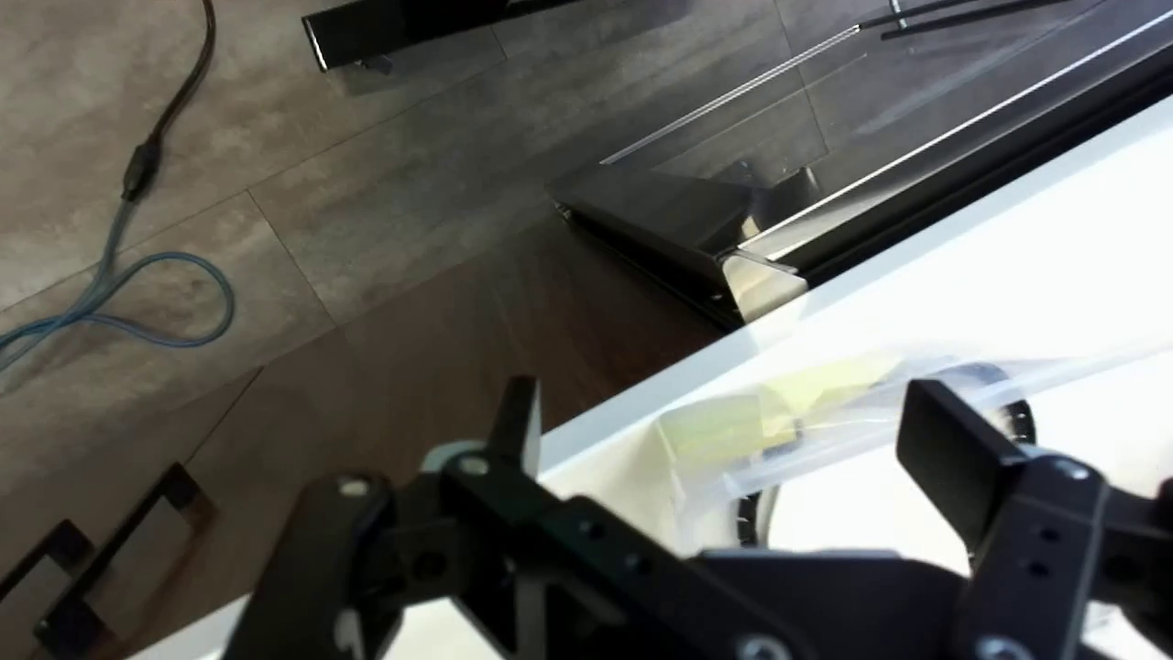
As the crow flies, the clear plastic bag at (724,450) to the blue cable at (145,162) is 1.006 m.
